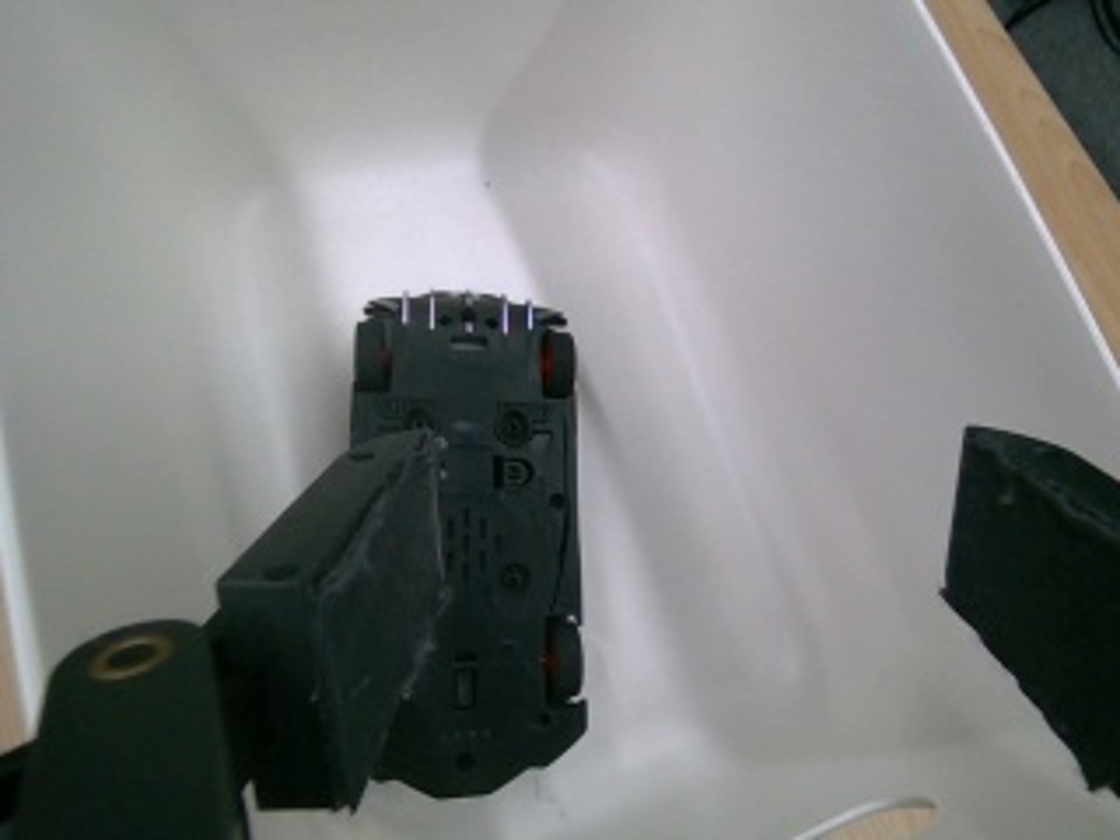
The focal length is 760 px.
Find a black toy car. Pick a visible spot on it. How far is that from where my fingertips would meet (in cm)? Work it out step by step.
Where the fingertips would meet: pixel (688, 464), depth ≈ 11.2 cm
Black toy car: pixel (463, 355), depth ≈ 22.9 cm
Forward = object depth − fingertip depth = 22.9 − 11.2 = 11.7 cm
Right of the fingertips ≈ -5.8 cm
Down from the fingertips ≈ -2.6 cm
Total distance = √(forward² + right² + down²) = √(11.7² + (-5.8)² + (-2.6)²) = 13.3 cm
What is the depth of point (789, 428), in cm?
27.1
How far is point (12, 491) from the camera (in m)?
0.098
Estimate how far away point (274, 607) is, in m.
0.063
